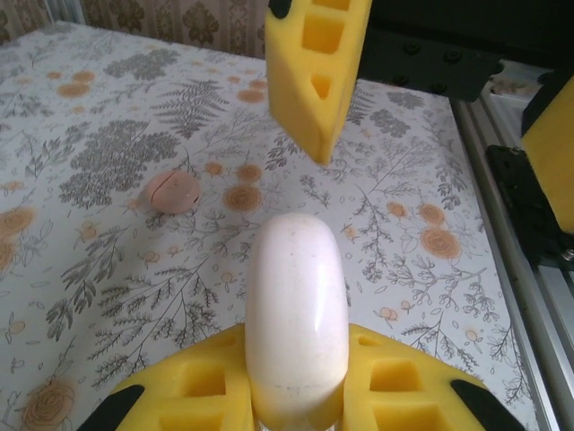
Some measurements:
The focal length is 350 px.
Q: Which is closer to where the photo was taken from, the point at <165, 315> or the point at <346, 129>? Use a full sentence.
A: Between the point at <165, 315> and the point at <346, 129>, the one that comes first in depth is the point at <165, 315>.
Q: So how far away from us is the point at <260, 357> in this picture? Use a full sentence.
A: Looking through the camera, the point at <260, 357> is about 62 millimeters away.
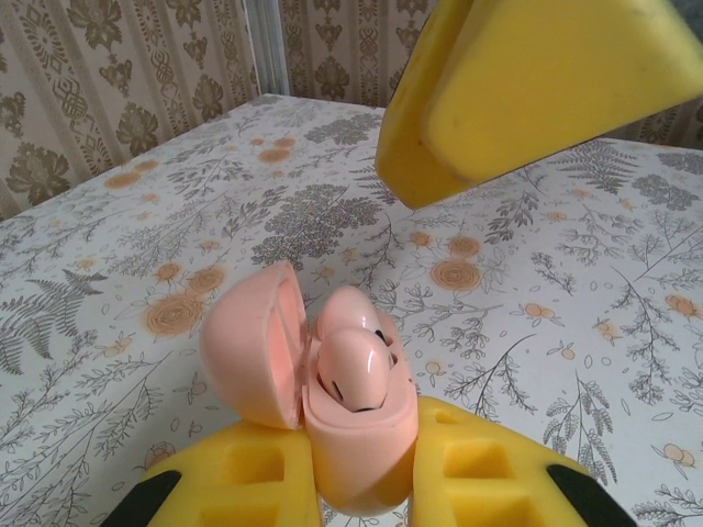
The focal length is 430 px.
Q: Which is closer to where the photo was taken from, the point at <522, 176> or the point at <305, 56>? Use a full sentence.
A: Between the point at <522, 176> and the point at <305, 56>, the one that comes first in depth is the point at <522, 176>.
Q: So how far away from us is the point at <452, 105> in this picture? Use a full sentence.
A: Looking through the camera, the point at <452, 105> is about 71 millimeters away.
